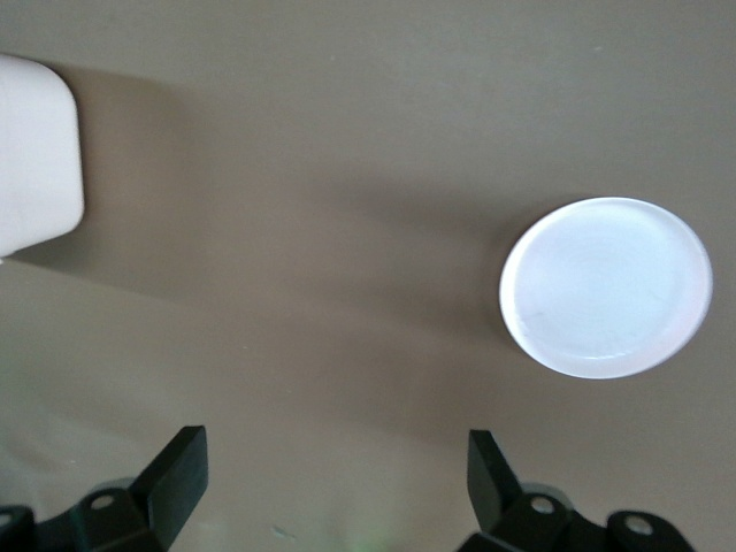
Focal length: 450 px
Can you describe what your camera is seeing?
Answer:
Two black gripper fingers reach in from the bottom over a plain greyish-brown surface, with a round white object on the right and part of a white object with rounded corners at the left edge.
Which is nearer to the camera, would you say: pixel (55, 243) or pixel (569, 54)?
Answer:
pixel (569, 54)
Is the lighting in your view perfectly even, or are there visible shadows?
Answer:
There are visible soft shadows
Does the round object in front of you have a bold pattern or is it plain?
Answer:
It's plain white
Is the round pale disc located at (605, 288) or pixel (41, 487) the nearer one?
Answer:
the round pale disc located at (605, 288)
